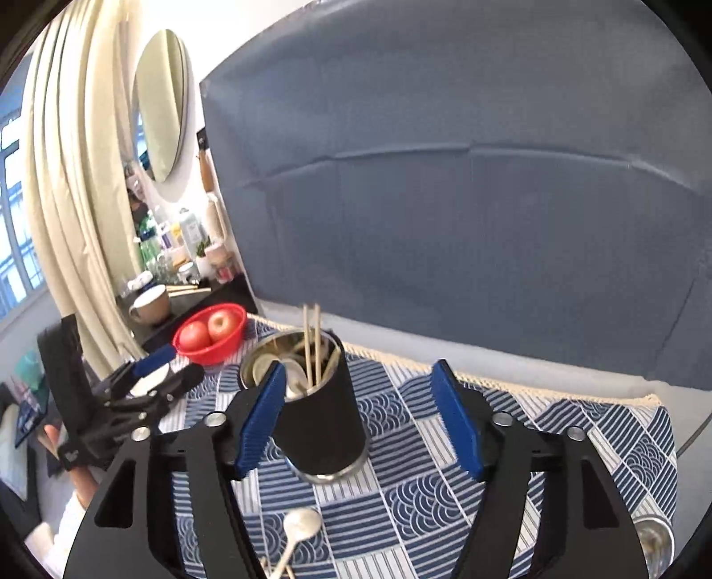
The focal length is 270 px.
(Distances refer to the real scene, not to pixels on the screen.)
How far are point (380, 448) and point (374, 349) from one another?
0.770ft

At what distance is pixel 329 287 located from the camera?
542 millimetres

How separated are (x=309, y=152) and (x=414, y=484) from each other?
1.619 feet

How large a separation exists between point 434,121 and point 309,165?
8.69 inches

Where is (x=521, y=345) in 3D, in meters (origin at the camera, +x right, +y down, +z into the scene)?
(0.260, 0.077, 0.367)

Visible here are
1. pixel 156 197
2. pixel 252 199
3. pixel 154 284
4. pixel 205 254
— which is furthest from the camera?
pixel 156 197

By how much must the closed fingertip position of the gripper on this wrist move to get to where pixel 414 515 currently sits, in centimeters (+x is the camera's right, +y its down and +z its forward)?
(6.4, 20.0, 9.3)

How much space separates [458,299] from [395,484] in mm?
274

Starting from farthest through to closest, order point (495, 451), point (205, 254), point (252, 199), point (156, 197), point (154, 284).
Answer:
point (156, 197) > point (154, 284) > point (205, 254) > point (252, 199) > point (495, 451)

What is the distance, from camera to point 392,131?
315 mm

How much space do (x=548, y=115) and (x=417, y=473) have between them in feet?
1.443

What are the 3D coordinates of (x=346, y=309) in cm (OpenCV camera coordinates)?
(-1.7, 2.6, 55.0)

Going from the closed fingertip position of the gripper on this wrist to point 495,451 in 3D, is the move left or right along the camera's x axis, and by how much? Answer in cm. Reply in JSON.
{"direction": "right", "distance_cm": 3.9}

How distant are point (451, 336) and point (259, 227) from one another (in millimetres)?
455

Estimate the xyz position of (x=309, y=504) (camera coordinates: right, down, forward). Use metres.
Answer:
(-0.054, 0.243, 0.251)

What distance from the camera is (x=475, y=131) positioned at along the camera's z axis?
0.260 meters

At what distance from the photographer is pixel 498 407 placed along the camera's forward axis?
32.0cm

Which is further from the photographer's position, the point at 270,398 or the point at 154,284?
the point at 154,284

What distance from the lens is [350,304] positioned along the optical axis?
1.754 feet

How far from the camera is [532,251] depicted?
0.962 feet

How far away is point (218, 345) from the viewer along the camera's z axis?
46.2cm

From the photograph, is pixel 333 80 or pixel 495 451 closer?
pixel 495 451

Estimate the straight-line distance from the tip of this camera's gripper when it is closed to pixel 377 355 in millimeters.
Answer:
345

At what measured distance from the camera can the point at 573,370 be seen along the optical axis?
323 millimetres

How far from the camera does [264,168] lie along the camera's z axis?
47.4 centimetres

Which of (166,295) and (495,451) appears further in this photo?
(166,295)

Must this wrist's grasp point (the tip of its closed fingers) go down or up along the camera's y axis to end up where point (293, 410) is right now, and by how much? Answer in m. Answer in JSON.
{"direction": "down", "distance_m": 0.057}
